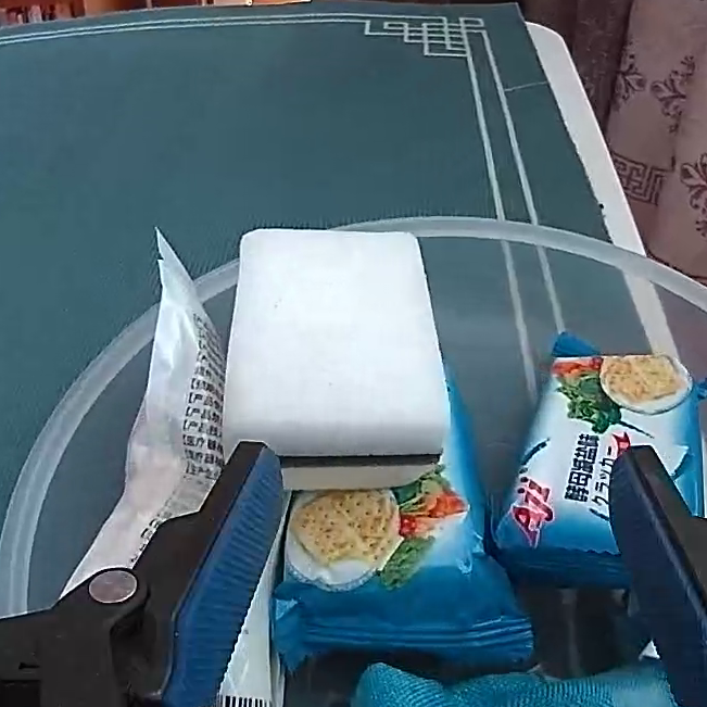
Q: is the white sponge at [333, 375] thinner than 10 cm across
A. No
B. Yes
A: B
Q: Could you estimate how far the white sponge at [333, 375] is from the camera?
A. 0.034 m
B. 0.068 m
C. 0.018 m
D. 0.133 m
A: D
